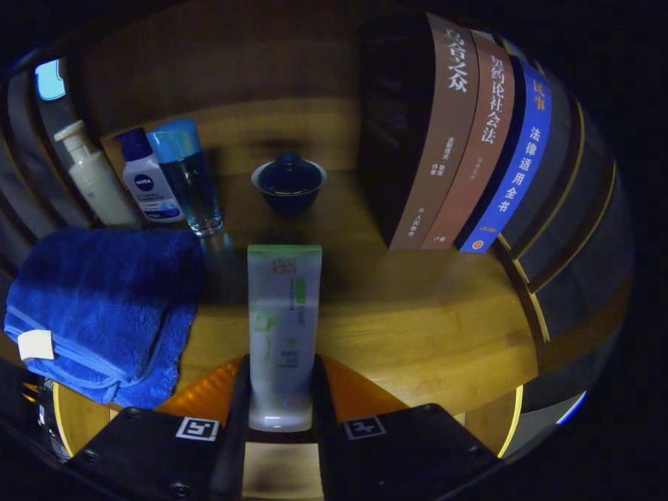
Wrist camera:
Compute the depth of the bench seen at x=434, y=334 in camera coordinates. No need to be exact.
roughly 18 centimeters
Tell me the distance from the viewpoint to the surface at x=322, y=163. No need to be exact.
roughly 33 centimeters
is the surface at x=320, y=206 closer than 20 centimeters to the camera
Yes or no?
no
